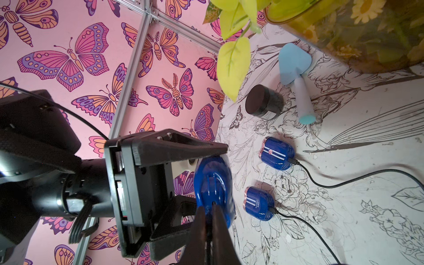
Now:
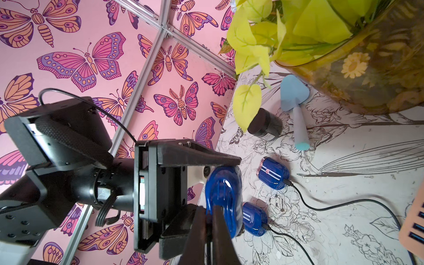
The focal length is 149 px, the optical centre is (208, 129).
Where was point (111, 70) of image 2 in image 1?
[98, 65]
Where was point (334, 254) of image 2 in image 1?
[350, 233]
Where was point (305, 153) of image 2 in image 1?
[311, 127]
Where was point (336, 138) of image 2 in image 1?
[346, 105]
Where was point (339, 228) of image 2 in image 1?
[354, 205]
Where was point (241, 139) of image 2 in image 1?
[241, 122]
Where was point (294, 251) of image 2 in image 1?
[305, 233]
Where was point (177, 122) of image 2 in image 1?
[174, 112]
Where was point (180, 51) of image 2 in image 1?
[168, 36]
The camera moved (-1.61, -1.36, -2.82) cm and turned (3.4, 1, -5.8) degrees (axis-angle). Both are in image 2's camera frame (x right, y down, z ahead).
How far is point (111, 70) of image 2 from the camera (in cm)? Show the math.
In image 1: (98, 65)
Lens distortion: small
Without the rotation = (98, 65) rotated by (-3.4, -1, 5.8) degrees = (103, 64)
Disparity in x = 103 − 111 = -8 px, too small to triangulate
Estimated depth ≈ 60.5 cm
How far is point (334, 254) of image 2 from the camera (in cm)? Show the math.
In image 1: (350, 233)
Lens distortion: small, but non-square pixels can throw off triangulation
Estimated depth ≈ 22.1 cm
